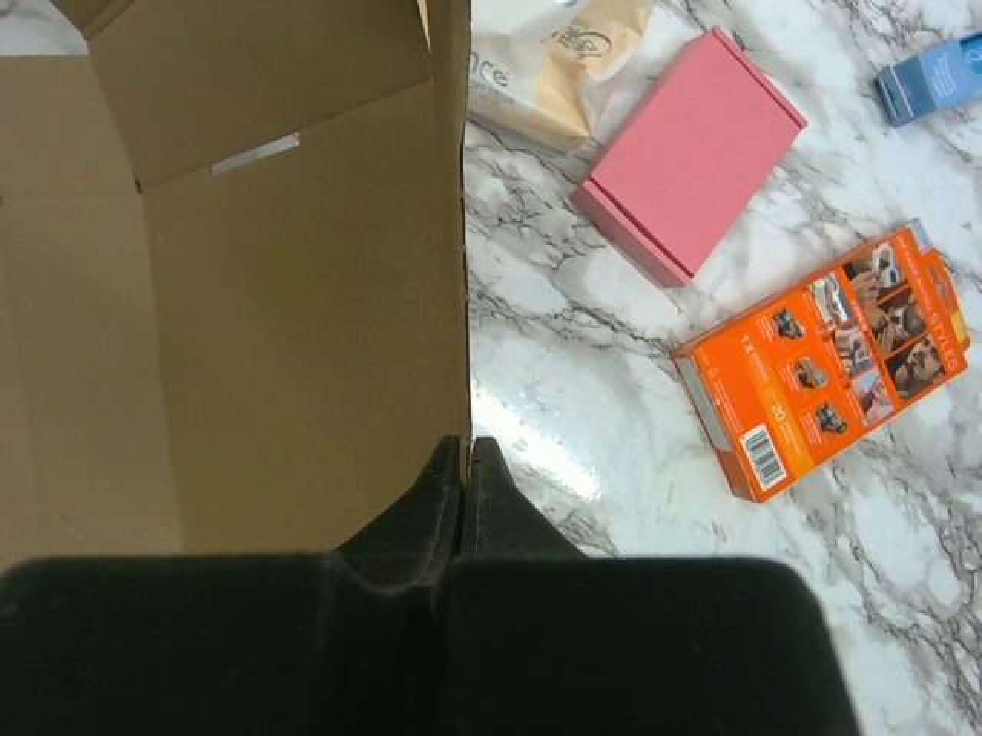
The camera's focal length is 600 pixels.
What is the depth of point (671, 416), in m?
0.357
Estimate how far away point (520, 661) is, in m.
0.030
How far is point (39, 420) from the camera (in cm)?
25.7
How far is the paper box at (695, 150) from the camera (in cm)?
35.3
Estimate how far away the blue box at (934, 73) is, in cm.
37.6
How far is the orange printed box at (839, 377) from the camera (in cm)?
37.0
